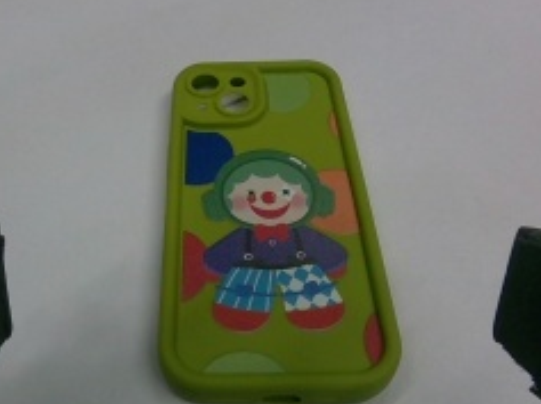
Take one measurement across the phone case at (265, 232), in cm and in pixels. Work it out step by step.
True size ≈ 7.4 cm
Opposite edges: (165, 232), (375, 232)
Apparent size = 375 - 165 = 210 px
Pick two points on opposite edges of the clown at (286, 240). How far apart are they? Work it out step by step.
True size ≈ 3.9 cm
Opposite edges: (220, 240), (332, 240)
Apparent size = 332 - 220 = 112 px
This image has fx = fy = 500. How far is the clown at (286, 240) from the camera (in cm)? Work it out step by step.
Depth = focal length × true size / apparent size = 500 × 3.9 / 112 = 17.4 cm
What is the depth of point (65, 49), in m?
0.260
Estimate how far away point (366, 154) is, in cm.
21.0
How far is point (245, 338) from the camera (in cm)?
15.6
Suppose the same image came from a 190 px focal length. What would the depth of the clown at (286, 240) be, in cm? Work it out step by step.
Depth = focal length × true size / apparent size = 190 × 3.9 / 112 = 6.6 cm
